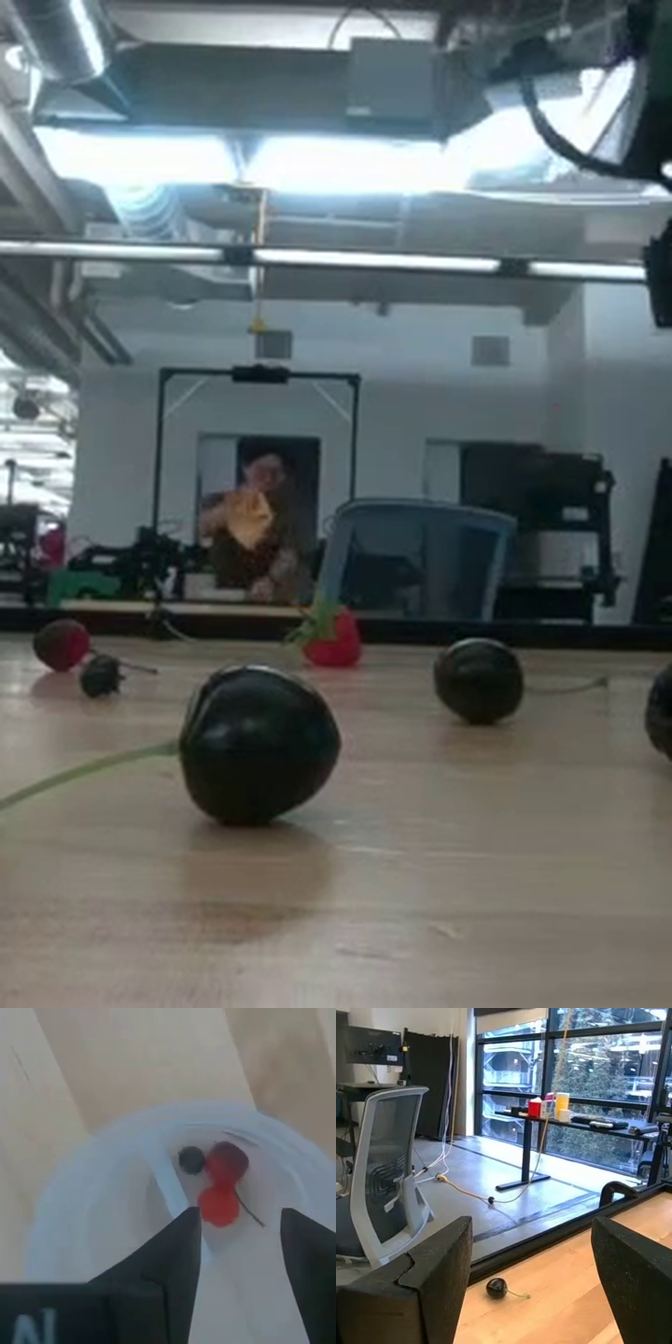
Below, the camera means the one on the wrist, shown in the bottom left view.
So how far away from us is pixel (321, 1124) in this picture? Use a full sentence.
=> Measured from the camera, pixel (321, 1124) is 16.2 centimetres away.
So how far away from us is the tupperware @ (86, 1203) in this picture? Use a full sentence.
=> Measured from the camera, the tupperware @ (86, 1203) is 18.5 centimetres away.
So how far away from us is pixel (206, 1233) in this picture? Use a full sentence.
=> Measured from the camera, pixel (206, 1233) is 18.0 centimetres away.
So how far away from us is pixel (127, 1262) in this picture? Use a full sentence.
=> Measured from the camera, pixel (127, 1262) is 7.0 centimetres away.
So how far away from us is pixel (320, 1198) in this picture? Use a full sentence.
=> Measured from the camera, pixel (320, 1198) is 17.0 centimetres away.
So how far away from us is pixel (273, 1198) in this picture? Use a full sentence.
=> Measured from the camera, pixel (273, 1198) is 17.2 centimetres away.
